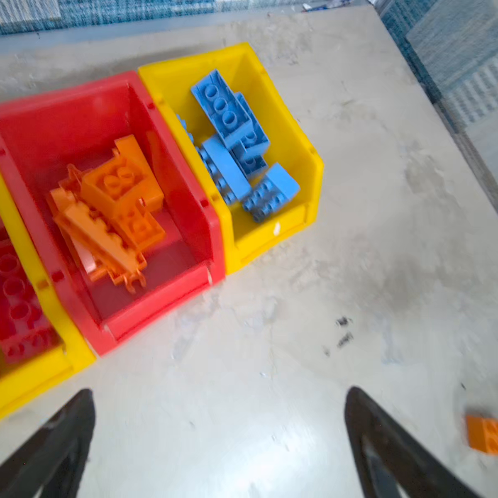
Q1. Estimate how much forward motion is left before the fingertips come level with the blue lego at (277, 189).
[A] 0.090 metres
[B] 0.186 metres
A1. [B] 0.186 metres

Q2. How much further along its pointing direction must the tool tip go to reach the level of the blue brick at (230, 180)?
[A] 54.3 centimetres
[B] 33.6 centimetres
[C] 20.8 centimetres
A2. [C] 20.8 centimetres

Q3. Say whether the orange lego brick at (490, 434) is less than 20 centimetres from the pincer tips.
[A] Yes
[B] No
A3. [B] No

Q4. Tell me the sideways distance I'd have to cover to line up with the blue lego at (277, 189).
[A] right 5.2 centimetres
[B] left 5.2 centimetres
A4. [A] right 5.2 centimetres

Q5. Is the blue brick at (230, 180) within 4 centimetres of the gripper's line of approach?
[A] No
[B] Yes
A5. [B] Yes

